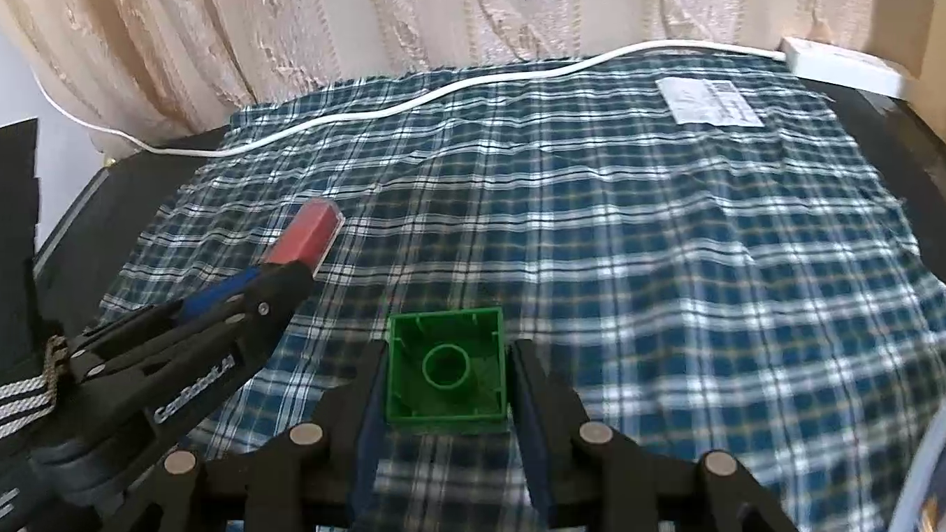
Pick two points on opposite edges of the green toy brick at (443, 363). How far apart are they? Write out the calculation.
Real size ≈ 3.3 cm
Endpoints: (441, 311), (447, 431)
Size in the image = √((447 − 441)² + (431 − 311)²) = 120 px
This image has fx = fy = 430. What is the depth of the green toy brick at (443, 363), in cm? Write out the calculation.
Depth = focal length × real size ÷ size in the image = 430 × 3.3 ÷ 120 = 11.8 cm
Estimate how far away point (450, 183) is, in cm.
29.0
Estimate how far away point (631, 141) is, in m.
0.28
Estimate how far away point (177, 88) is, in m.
0.46
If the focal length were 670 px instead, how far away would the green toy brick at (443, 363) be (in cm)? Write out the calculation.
Depth = focal length × real size ÷ size in the image = 670 × 3.3 ÷ 120 = 18.4 cm
